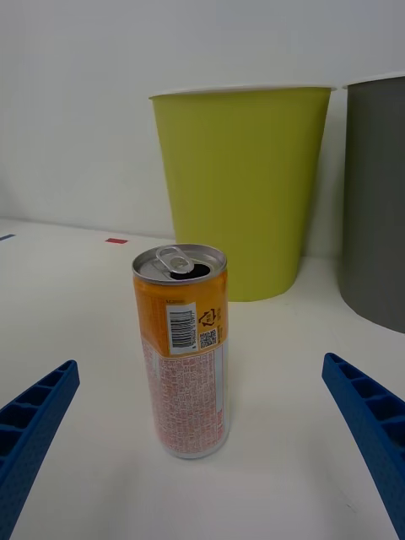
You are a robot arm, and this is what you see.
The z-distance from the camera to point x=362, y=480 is twenty centimetres.
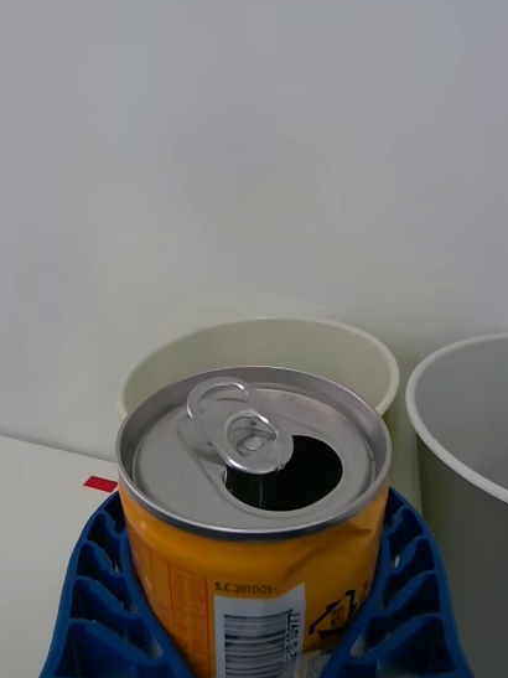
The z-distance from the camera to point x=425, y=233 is thirty-seven centimetres.
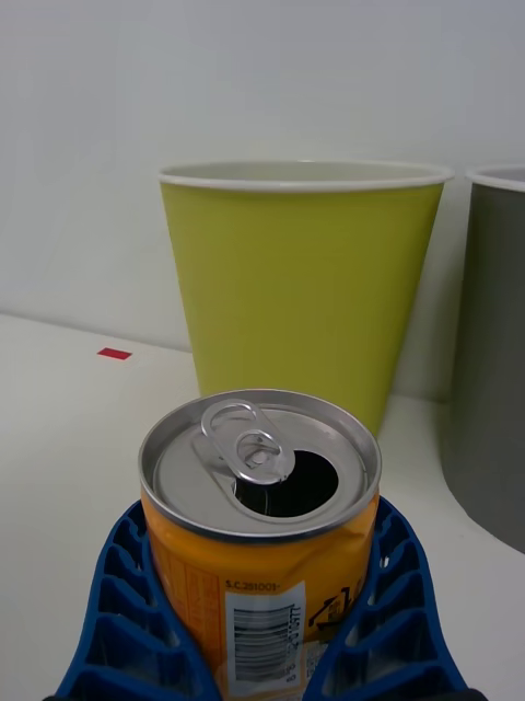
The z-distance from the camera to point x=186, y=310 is thirty-two centimetres.
